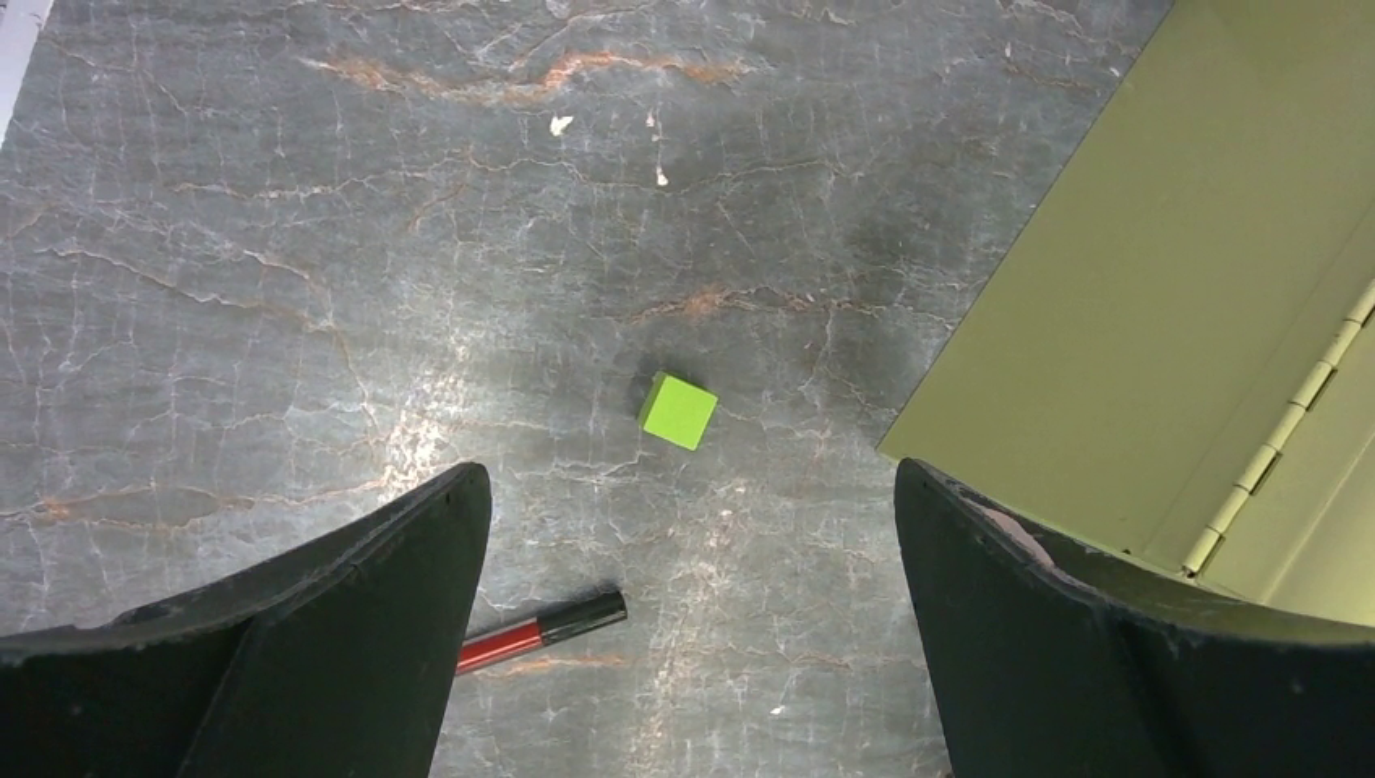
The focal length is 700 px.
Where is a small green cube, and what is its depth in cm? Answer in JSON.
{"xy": [678, 410], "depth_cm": 29.2}
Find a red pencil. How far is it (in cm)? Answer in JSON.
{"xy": [544, 629], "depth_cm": 30.5}
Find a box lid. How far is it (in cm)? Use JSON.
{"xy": [1184, 310], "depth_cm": 22.1}
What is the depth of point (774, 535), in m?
0.331
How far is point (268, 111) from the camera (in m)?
0.272
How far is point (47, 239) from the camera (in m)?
0.262
